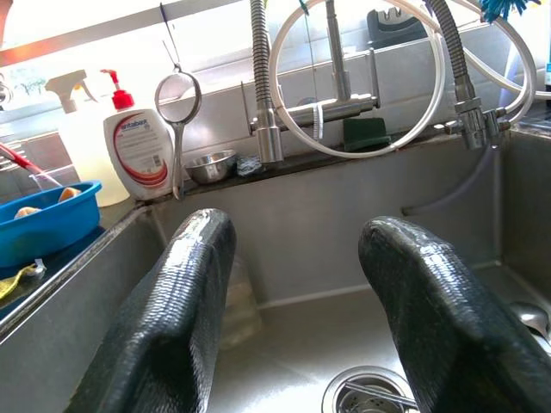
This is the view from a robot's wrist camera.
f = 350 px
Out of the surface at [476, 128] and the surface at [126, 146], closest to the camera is the surface at [476, 128].
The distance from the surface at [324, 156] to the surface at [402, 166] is eleven centimetres.
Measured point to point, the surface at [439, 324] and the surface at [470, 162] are fifty centimetres apart.
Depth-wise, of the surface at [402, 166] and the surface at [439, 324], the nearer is the surface at [439, 324].
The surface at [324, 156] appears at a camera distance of fifty centimetres.
